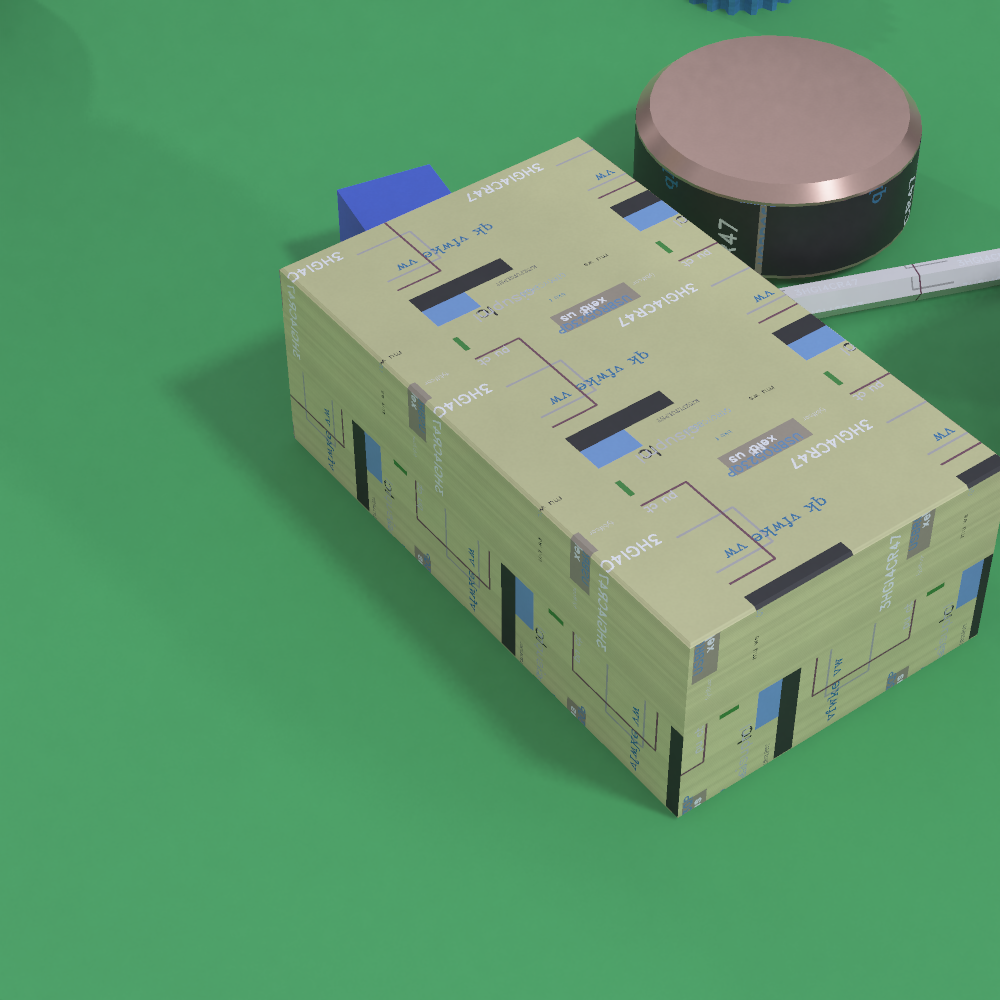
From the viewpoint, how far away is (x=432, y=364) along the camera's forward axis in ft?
1.895

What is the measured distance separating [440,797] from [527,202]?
0.165 m

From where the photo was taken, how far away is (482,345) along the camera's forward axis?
1.912 feet

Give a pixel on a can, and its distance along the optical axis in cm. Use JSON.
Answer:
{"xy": [782, 152], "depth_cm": 68.3}

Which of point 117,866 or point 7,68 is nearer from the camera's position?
point 117,866

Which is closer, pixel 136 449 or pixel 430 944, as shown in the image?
pixel 430 944

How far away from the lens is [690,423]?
562 mm

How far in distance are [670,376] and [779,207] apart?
119 millimetres

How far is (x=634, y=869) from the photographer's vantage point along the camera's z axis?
21.30 inches

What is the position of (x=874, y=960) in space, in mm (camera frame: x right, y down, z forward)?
(83, 102, 523)

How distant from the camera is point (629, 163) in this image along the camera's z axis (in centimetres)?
73.9

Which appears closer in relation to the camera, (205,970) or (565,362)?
(205,970)

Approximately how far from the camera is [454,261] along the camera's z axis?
1.991ft

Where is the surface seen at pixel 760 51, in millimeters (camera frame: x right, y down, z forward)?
(80, -137, 721)

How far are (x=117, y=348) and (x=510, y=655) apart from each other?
0.164 metres

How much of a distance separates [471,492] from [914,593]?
10.8 centimetres

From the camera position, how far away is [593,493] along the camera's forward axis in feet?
1.786

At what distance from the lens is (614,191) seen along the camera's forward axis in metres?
0.628
